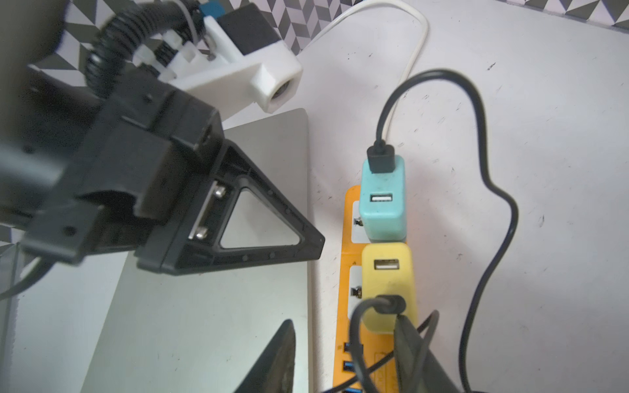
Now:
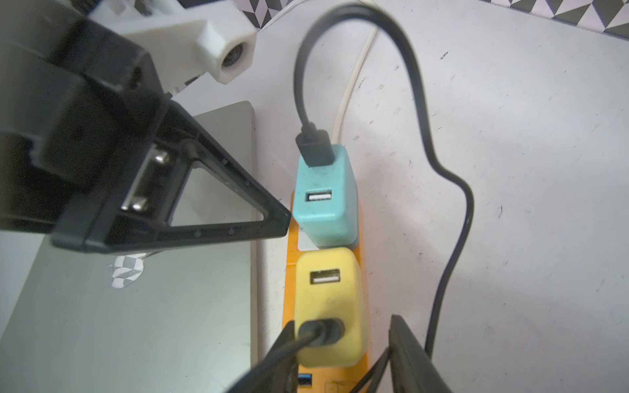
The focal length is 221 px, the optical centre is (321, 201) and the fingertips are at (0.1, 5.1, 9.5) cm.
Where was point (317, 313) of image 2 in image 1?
[380, 291]
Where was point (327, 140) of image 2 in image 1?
[392, 153]
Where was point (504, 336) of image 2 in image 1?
[539, 336]
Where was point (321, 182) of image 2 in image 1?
[383, 186]
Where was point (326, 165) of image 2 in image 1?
[387, 172]
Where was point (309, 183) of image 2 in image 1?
[372, 186]
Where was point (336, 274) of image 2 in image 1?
[395, 264]
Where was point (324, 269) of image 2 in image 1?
[385, 258]
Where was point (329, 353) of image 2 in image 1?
[392, 320]
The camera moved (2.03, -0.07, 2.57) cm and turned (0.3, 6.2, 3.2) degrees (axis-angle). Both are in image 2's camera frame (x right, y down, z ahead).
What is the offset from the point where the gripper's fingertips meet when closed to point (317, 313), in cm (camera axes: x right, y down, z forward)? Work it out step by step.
In image 1: (380, 291)
Lens distortion: small
Without the rotation = (380, 291) rotated by (-0.3, -6.2, -3.2) degrees = (360, 287)
Parallax in x = 360 - 317 = 43 px
Pixels from centre = 360 - 321 = 39 px
Depth = (focal length * move right - pixels from centre * move ahead) / parallax = (221 * 2.03 - 39 * 2.57) / 43 = (448.63 - 100.23) / 43 = 348.4 / 43 = 8.1 cm
Right of the camera ≈ -0.2 cm
Down from the camera ≈ 3.8 cm
From the fingertips = (right, down, depth) - fingertips = (-0.2, 3.8, 8.1) - (0.1, 5.1, 9.5) = (-0.3, -1.3, -1.4) cm
Between the fingers? maybe
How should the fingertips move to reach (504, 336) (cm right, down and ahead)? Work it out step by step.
In image 1: (539, 336)
Lens distortion: small
Without the rotation = (539, 336) rotated by (-0.3, -6.2, -3.2) degrees = (503, 314)
Parallax in y = 314 - 336 = -22 px
Pixels from centre = 314 - 201 = 113 px
Depth = (focal length * move down - pixels from centre * move ahead) / parallax = (221 * (-0.07) - 113 * 2.57) / (-22) = (-15.47 - 290.41) / (-22) = -305.88 / (-22) = 13.9 cm
Right of the camera ≈ 11.6 cm
Down from the camera ≈ 7.9 cm
From the fingertips = (right, down, depth) - fingertips = (11.6, 7.9, 13.9) - (0.1, 5.1, 9.5) = (11.5, 2.8, 4.4) cm
Between the fingers? no
